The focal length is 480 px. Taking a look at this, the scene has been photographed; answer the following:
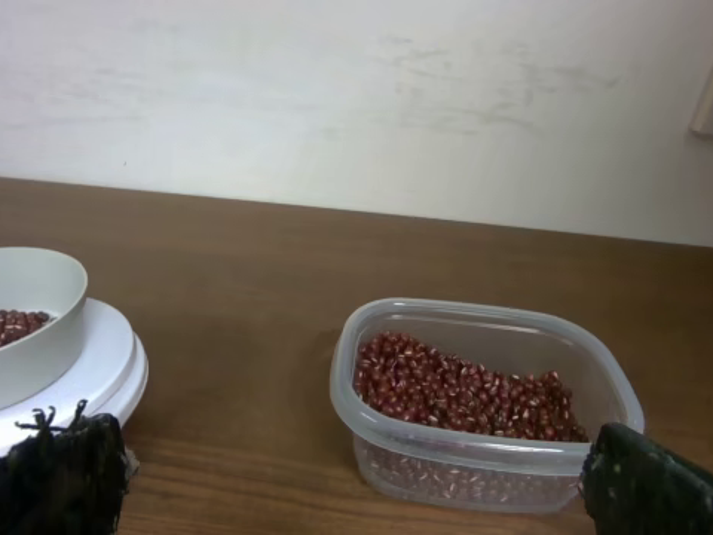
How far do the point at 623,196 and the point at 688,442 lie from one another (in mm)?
352

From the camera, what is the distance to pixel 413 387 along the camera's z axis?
0.281 metres

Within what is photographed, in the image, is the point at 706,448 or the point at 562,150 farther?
the point at 562,150

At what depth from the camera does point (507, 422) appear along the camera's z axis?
27.7 centimetres

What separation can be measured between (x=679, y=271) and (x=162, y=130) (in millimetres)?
642

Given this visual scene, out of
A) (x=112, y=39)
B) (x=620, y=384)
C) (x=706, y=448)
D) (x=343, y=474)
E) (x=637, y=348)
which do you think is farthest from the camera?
(x=112, y=39)

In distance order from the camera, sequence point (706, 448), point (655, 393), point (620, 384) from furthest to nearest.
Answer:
point (655, 393) > point (706, 448) > point (620, 384)

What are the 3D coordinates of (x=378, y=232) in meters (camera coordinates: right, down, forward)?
(0.026, -0.042, 0.579)

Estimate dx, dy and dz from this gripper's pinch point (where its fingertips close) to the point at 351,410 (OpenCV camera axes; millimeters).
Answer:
(-3, 34, 138)

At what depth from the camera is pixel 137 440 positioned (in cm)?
29.8

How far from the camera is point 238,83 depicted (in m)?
0.568

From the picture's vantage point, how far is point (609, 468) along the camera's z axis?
8.7 centimetres

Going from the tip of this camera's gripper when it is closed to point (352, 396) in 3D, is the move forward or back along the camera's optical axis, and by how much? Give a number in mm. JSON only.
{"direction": "forward", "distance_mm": 146}

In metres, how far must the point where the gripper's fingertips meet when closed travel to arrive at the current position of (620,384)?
0.220

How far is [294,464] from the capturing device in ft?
0.955

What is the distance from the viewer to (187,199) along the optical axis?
0.624m

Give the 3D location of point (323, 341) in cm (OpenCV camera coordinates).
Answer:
(-2.7, 6.0, 39.4)

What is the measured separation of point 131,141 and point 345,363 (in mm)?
497

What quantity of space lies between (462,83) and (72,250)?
45.7cm

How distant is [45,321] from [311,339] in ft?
0.613

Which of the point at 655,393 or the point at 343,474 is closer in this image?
the point at 343,474

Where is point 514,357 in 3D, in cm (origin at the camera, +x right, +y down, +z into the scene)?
(10.5, 6.0, 31.7)

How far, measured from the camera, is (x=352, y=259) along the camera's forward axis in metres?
0.519

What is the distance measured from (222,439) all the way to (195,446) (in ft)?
0.053

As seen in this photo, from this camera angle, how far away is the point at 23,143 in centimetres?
62.7

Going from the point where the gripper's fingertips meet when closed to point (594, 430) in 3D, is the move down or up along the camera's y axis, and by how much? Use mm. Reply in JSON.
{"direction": "down", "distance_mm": 56}

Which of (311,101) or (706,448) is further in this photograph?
(311,101)
